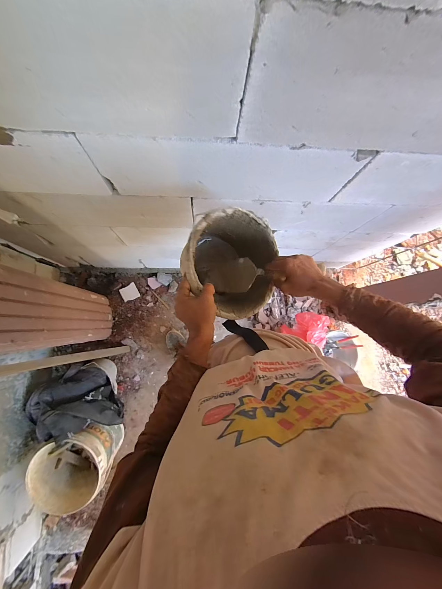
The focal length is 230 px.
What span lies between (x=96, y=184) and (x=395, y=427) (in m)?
0.713

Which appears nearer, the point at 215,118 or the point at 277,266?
the point at 215,118

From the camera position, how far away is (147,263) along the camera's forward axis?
1.295 metres

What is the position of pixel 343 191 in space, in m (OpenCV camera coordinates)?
(0.322, -0.272, 0.605)

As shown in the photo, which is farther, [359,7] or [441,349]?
[441,349]

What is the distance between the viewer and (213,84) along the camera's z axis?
1.112 feet

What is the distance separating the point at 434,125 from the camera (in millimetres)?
404

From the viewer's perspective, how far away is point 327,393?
271mm

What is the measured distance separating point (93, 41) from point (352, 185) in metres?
0.574

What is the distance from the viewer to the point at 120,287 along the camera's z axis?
137.3cm

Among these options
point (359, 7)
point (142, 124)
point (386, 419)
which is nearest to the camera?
point (386, 419)

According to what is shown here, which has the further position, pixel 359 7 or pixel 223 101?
pixel 223 101

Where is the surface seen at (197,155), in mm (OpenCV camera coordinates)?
(-49, -293, 484)

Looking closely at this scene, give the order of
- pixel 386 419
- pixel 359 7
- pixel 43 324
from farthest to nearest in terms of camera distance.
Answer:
1. pixel 43 324
2. pixel 359 7
3. pixel 386 419

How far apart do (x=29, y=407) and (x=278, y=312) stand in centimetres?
136.6

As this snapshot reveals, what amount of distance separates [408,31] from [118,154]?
0.488 meters

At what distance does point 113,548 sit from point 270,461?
151 millimetres

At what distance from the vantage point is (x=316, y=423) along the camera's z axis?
0.226 metres

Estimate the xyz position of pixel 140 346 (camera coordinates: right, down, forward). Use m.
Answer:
(-0.476, 0.308, 1.354)

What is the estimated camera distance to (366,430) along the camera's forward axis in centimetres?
20.2

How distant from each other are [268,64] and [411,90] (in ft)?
0.740

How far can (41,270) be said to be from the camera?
3.985ft

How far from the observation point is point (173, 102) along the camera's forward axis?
369 mm
